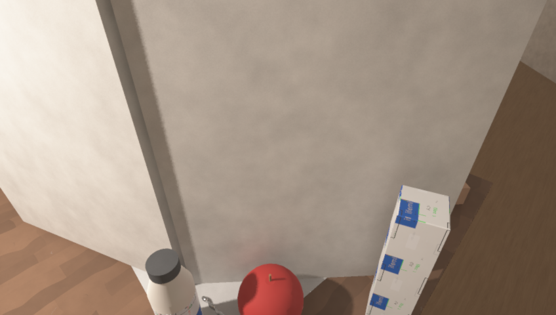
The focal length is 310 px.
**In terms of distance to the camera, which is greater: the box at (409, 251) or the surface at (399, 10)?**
The box at (409, 251)

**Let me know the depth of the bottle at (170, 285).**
29.4 cm

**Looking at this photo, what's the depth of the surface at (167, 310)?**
30.1 cm

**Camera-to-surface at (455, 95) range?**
27.5 cm

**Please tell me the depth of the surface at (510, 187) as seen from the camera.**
189.4 cm

